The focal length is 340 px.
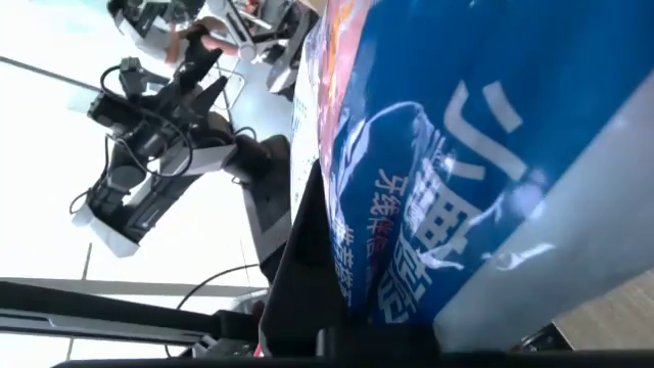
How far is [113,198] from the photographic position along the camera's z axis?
622 millimetres

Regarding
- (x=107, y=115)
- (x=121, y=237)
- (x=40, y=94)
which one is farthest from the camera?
(x=40, y=94)

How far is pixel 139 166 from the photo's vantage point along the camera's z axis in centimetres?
58.3

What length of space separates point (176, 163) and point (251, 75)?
261.9 cm

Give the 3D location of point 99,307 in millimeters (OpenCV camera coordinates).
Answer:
(-228, 127, 332)

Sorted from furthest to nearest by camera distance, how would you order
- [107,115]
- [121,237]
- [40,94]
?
1. [40,94]
2. [121,237]
3. [107,115]

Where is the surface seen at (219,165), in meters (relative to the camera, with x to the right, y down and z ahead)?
(-0.201, -0.031, 0.624)

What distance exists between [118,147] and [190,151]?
0.116 metres

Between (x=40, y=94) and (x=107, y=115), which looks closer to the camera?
(x=107, y=115)

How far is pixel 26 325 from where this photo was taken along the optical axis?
292mm

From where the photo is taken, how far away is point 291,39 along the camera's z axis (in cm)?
202.4

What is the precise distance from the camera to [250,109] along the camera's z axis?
285.7 cm

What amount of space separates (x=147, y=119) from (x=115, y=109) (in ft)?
0.154

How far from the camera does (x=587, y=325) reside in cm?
26.7

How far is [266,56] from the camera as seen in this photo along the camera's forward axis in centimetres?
217.0

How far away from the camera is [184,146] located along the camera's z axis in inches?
23.17

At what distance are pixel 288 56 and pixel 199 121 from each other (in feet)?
5.086

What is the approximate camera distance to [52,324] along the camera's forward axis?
305mm

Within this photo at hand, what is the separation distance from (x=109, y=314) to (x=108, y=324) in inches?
0.40

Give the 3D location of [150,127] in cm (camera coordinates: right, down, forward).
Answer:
(-29.6, -9.1, 56.0)

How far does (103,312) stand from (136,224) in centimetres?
36.1
